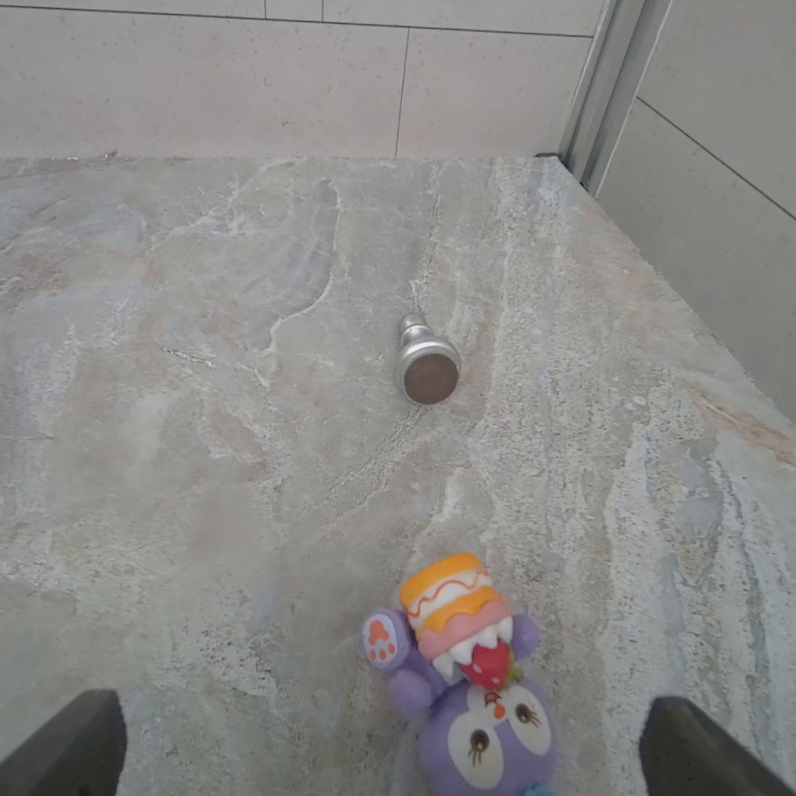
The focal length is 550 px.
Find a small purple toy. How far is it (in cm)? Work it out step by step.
Position in the image: (449, 646)
Edge pixels: (423, 767), (546, 703)
Size in pixels = sqrt((546 - 423)**2 + (767 - 703)**2) = 139 px
Actual size ~ 3.6 cm
Distance from the camera = focal length * actual size / size in pixels = 550 * 3.6 / 139 = 14.2 cm
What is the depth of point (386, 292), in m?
0.300
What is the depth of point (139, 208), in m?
0.330
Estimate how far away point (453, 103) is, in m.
0.426
